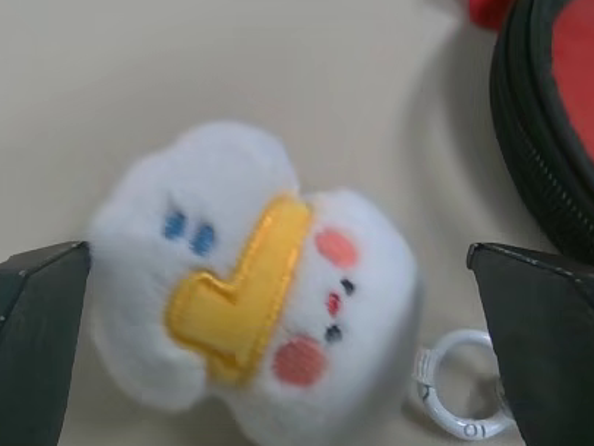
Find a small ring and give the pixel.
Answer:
[454,380]

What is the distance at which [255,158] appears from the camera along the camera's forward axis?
108 mm

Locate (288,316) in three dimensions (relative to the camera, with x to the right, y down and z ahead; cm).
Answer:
(-0.2, 1.5, 9.7)

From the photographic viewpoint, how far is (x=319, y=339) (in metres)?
0.098

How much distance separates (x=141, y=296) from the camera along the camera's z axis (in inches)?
3.70

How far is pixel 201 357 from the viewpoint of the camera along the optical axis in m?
0.094

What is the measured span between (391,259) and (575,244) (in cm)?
5.3

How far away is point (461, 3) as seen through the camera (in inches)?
8.09

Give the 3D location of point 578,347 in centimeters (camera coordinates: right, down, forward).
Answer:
(3.5, 1.6, 7.7)

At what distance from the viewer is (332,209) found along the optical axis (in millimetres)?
112

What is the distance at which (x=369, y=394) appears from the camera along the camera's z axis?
103mm

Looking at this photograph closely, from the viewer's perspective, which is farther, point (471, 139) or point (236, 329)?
point (471, 139)

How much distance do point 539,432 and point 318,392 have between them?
3.3 cm

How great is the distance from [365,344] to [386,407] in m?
0.015

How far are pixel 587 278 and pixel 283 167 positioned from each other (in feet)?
0.182

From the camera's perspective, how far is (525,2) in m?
0.165

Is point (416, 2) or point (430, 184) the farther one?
point (416, 2)

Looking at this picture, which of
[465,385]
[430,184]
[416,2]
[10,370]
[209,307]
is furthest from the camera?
[416,2]
